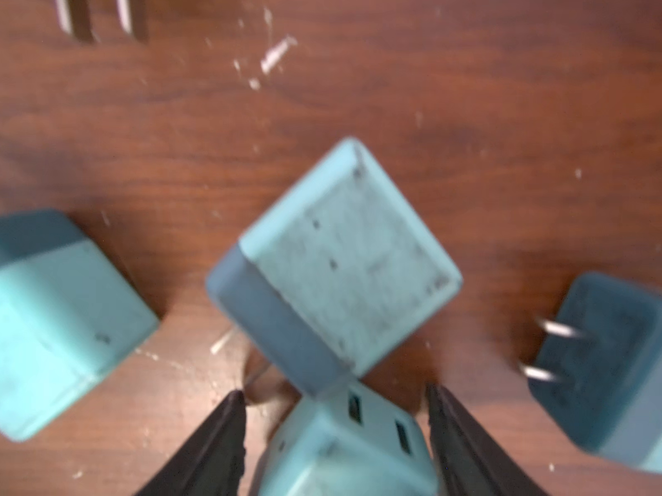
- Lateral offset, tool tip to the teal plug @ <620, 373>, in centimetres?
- right 6.8 cm
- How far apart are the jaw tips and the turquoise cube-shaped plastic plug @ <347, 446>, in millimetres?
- 28 mm
